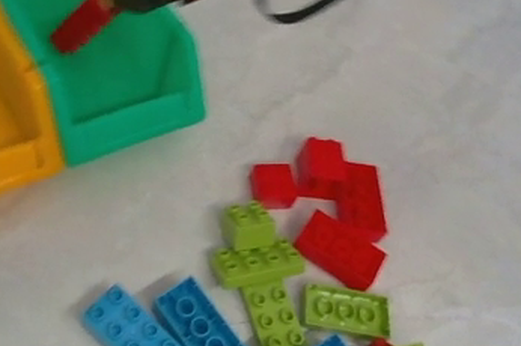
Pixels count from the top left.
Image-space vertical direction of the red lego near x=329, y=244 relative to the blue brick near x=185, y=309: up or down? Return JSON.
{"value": "up"}

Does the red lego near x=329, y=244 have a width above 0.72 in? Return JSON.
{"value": true}

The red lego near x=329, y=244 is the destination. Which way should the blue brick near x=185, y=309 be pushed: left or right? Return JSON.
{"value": "right"}

